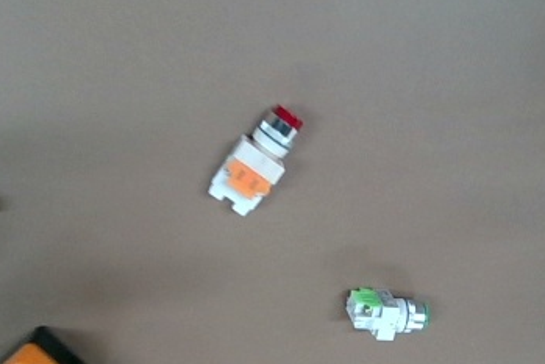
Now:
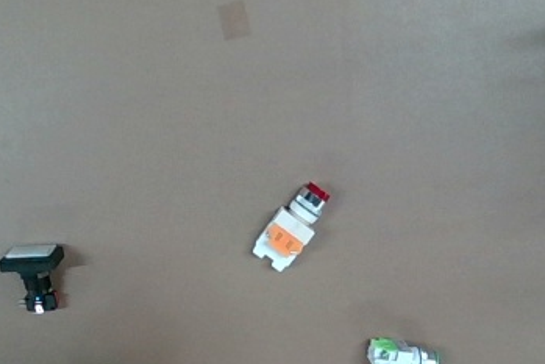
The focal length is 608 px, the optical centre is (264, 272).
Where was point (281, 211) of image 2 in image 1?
[243, 142]
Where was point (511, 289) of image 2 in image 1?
[514, 231]
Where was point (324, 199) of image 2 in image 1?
[295, 126]
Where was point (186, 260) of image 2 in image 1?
[128, 202]
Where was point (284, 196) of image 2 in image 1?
[247, 121]
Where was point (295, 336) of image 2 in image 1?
[263, 289]
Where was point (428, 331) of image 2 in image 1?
[417, 280]
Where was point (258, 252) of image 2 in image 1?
[216, 193]
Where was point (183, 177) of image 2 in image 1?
[119, 98]
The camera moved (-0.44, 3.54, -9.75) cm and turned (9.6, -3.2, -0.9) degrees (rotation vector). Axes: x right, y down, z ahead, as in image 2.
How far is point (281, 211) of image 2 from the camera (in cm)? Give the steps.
In image 1: (243, 142)
Lens distortion: small
Corrected for the turn = (243, 142) rotated by (-9.6, 3.2, 0.9) degrees = (278, 246)
Parallax in y = 246 − 211 = 35 px
Pixels from centre = 246 − 272 = -26 px
Depth = (focal length × move down − pixels from centre × move ahead) / parallax = (608 × 3.54 − (-26) × (-9.75)) / 35 = (2152.32 − 253.5) / 35 = 1898.82 / 35 = 54.3 cm
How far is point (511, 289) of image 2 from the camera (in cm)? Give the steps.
In image 1: (514, 231)
Lens distortion: small
Corrected for the turn = (514, 231) rotated by (-9.6, 3.2, 0.9) degrees = (555, 338)
Parallax in y = 338 − 289 = 49 px
Pixels from centre = 338 − 272 = 66 px
Depth = (focal length × move down − pixels from centre × move ahead) / parallax = (608 × 3.54 − 66 × (-9.75)) / 49 = (2152.32 − (-643.5)) / 49 = 2795.82 / 49 = 57.1 cm
